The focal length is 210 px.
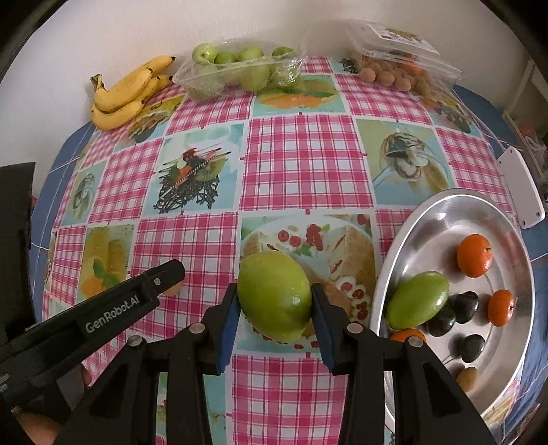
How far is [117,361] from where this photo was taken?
5.0cm

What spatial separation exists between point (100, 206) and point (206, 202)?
18.8cm

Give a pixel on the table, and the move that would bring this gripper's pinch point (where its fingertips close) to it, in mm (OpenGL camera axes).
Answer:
(298,164), offset (24, 106, -68)

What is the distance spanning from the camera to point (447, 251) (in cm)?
14.6

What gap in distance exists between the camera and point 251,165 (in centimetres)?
20.4

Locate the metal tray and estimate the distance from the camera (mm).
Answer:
(441,212), 140 mm

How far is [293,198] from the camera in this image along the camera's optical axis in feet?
0.611

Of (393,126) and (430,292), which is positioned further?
(393,126)

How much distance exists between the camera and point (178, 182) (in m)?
0.213

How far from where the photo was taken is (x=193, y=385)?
0.155ft

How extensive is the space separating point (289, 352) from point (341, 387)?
54 millimetres

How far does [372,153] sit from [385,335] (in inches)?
6.81

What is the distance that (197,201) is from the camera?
200 millimetres

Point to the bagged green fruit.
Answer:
(239, 68)

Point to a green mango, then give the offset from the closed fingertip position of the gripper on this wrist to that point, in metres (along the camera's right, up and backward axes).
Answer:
[274,296], offset (0.000, 0.008, 0.035)

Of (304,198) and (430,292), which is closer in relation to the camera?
(430,292)

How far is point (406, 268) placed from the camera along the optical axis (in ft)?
0.481

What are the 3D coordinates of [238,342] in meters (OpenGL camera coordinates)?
(-0.027, -0.087, -0.153)

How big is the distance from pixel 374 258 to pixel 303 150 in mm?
126

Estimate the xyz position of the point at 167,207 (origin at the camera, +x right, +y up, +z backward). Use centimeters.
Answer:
(-11.2, 2.9, -20.4)
